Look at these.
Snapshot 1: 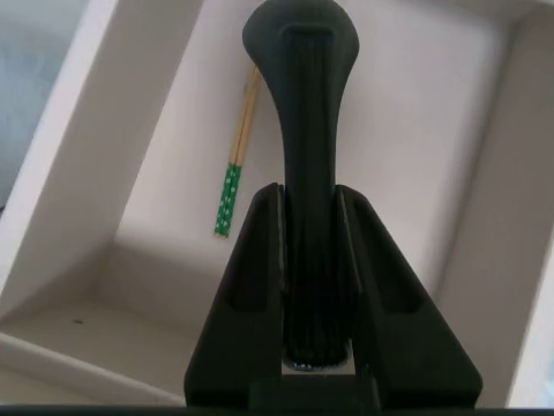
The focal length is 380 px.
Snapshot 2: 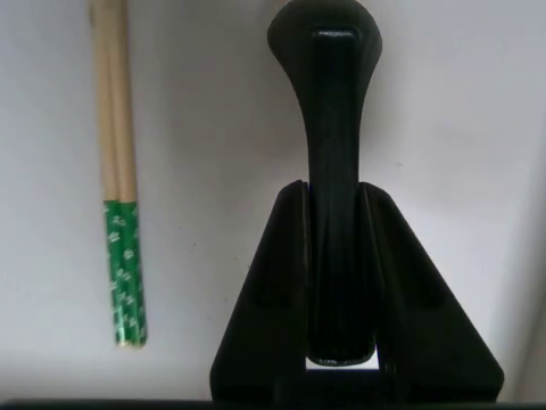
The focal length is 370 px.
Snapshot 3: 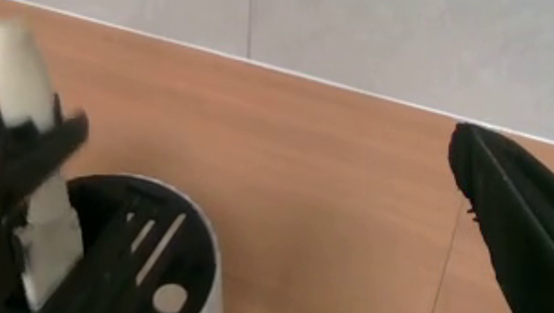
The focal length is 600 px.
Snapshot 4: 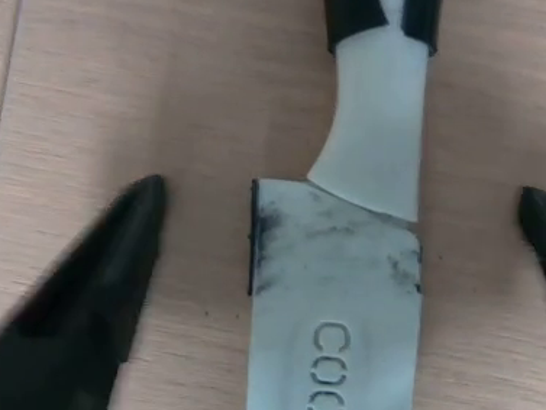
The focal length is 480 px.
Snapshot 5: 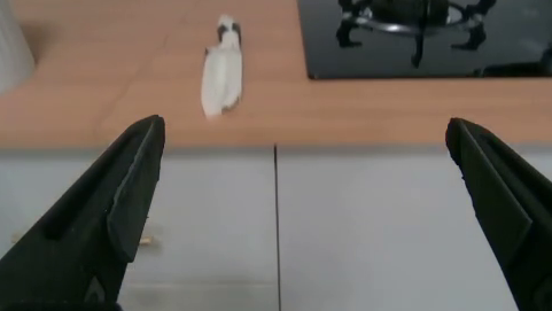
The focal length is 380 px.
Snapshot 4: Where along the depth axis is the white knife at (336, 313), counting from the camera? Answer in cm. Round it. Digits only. 13
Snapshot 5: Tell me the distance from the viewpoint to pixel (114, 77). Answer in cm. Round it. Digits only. 43
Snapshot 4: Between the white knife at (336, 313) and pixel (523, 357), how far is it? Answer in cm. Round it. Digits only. 6
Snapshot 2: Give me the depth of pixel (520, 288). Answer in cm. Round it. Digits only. 21
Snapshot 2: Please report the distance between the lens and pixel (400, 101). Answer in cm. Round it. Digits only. 18
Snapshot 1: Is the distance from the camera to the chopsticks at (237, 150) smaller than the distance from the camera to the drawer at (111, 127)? no
